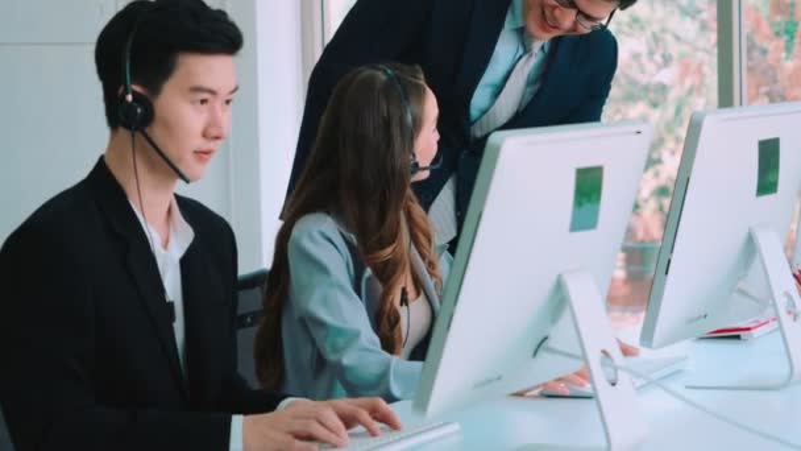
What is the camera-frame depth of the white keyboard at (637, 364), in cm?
346.9
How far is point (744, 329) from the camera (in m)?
3.88
